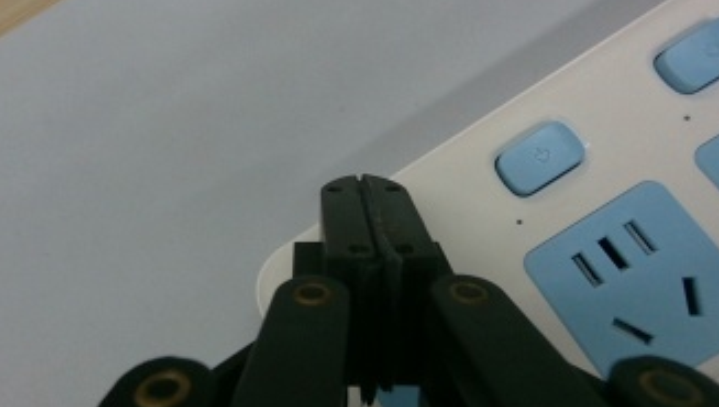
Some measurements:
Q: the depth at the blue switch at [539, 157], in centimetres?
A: Somewhere near 10.9 cm.
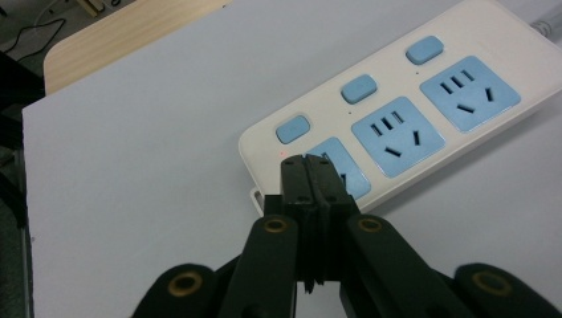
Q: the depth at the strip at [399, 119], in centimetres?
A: Somewhere near 14.6 cm.
